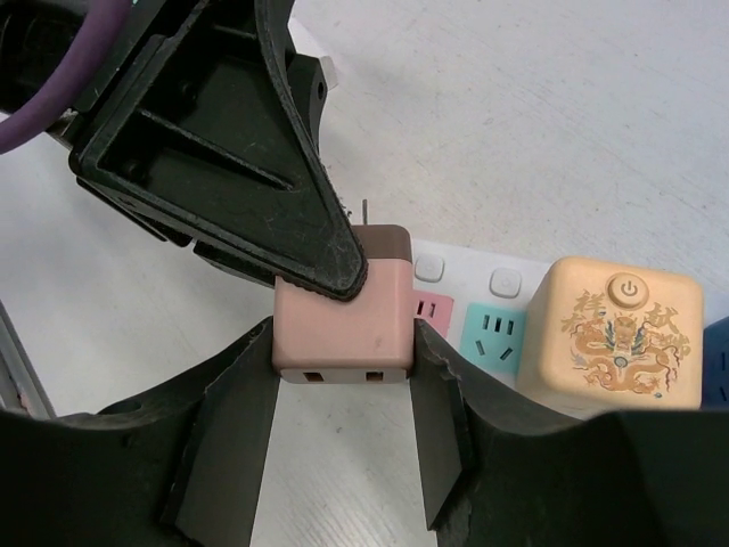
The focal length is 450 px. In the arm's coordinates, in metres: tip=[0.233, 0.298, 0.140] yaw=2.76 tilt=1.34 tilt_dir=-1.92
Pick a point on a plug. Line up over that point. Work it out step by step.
Plug: at (327, 341)
Where the gripper would land: (346, 329)
Offset right in the image ~ -0.001 m
Offset up in the image ~ -0.011 m
Image right, in the arm's axes = (cos(yaw), sin(yaw)) = (cos(2.76), sin(2.76)) = (-0.928, 0.372)
Image up, in the arm's axes = (-sin(yaw), cos(yaw)) = (-0.372, -0.928)
Move = offset right * image right + offset up * image up = -0.001 * (-0.928, 0.372) + (-0.011) * (-0.372, -0.928) = (0.005, 0.010) m
Target = tip + move = (0.233, 0.298) + (0.005, 0.010) = (0.238, 0.308) m
Distance to move = sqrt(0.005**2 + 0.010**2) = 0.011 m
Lined up before the move (within 0.02 m)? 0.011 < 0.02, so yes
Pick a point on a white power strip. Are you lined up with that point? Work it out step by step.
White power strip: at (459, 272)
Where the gripper would land: (346, 329)
Offset right in the image ~ 0.045 m
Offset up in the image ~ 0.061 m
Image right, in the arm's axes = (cos(yaw), sin(yaw)) = (cos(2.76), sin(2.76)) = (-0.928, 0.372)
Image up, in the arm's axes = (-sin(yaw), cos(yaw)) = (-0.372, -0.928)
Move = offset right * image right + offset up * image up = 0.045 * (-0.928, 0.372) + 0.061 * (-0.372, -0.928) = (-0.064, -0.040) m
Target = tip + move = (0.233, 0.298) + (-0.064, -0.040) = (0.169, 0.258) m
Distance to move = sqrt((-0.064)**2 + (-0.040)**2) = 0.075 m
Lined up (within 0.02 m)? 0.075 >= 0.02, so no
